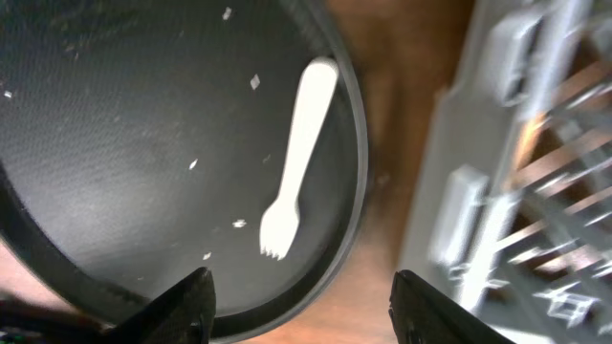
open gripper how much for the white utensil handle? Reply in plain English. For the white utensil handle, the width is 0.022 m.
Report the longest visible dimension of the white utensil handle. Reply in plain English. From one end to the other, the white utensil handle is roughly 0.107 m.
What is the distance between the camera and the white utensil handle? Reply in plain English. Relative to the camera, the white utensil handle sits at a depth of 0.215 m.
